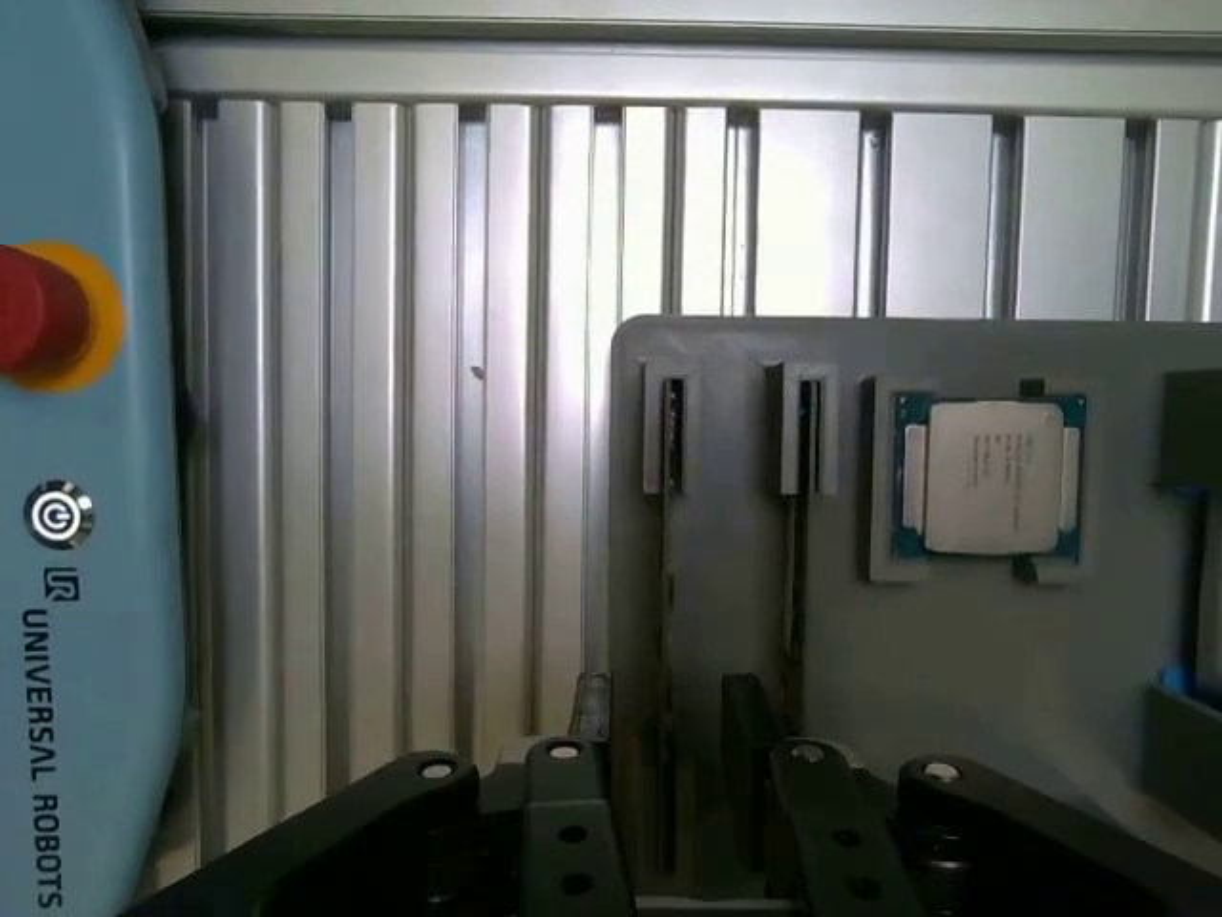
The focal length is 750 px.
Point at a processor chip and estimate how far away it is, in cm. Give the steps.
Position in the image: (995, 457)
Opposite edges: (992, 555), (995, 402)
Span in pixels = sqrt((995 - 992)^2 + (555 - 402)^2) = 153 px
Physical span: about 4.2 cm
Distance = focal length * physical span / span in pixels = 750 * 4.2 / 153 = 20.6 cm
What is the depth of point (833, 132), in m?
0.222
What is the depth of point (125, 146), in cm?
18.3
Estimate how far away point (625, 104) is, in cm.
22.3
